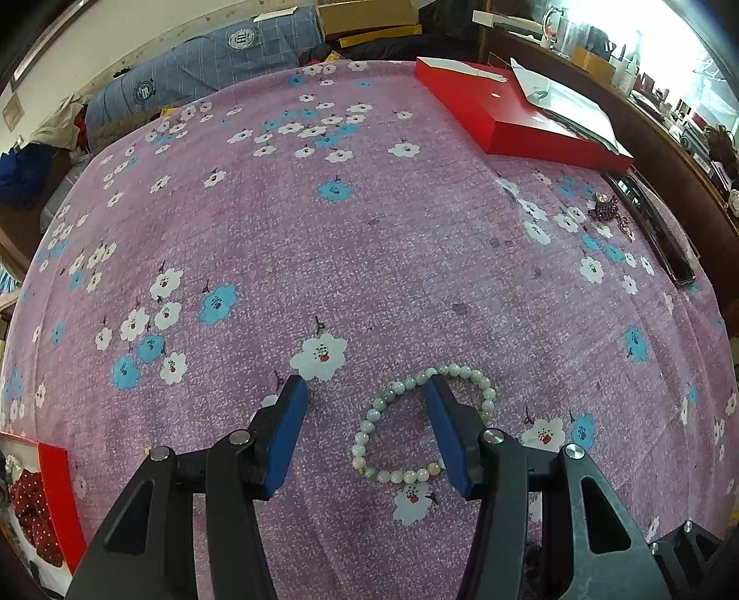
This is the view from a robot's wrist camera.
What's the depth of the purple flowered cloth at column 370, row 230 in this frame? ~17 cm
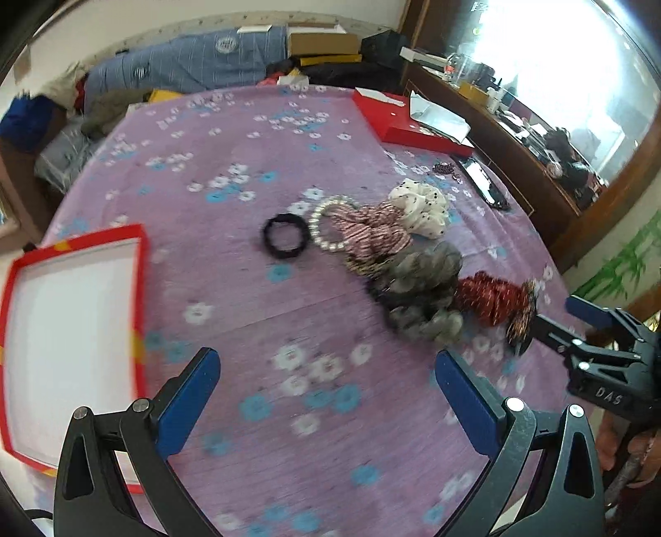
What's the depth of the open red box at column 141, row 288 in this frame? ~20 cm
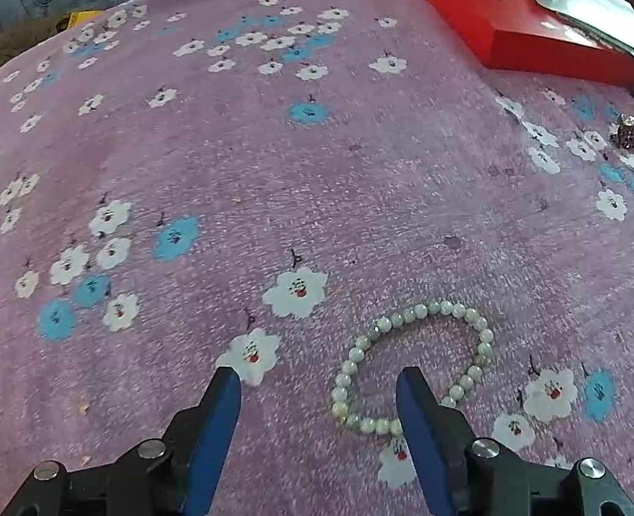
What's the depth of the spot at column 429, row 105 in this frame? ~22 cm
